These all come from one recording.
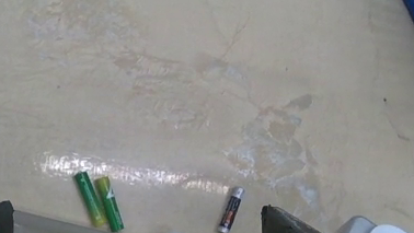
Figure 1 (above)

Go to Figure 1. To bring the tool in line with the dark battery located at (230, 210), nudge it right.
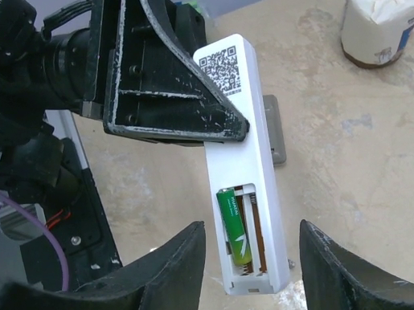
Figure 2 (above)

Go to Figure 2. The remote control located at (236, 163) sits 2in from the gripper's fingertips.
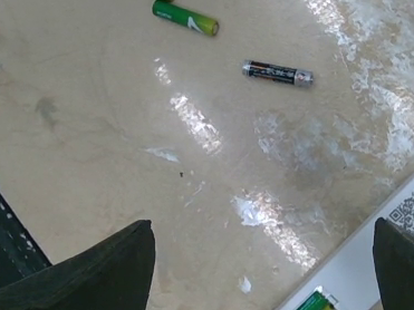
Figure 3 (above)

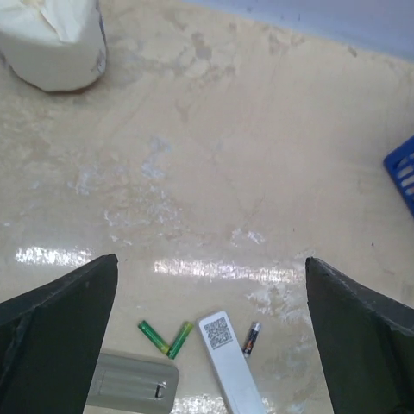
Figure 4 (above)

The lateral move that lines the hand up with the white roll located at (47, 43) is 7in left.
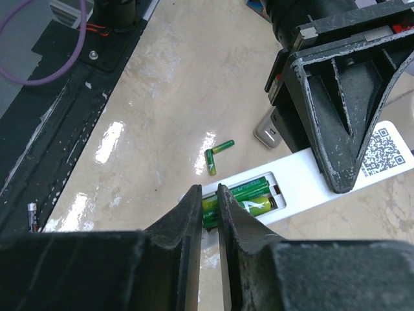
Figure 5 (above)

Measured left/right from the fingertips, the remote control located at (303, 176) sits 2in right.
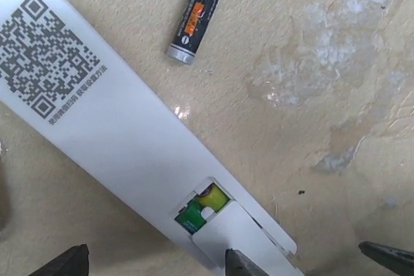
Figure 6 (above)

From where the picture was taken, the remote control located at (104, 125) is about 5in away.
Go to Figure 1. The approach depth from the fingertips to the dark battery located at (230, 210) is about 5in.
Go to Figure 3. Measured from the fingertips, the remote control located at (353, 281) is 5in away.
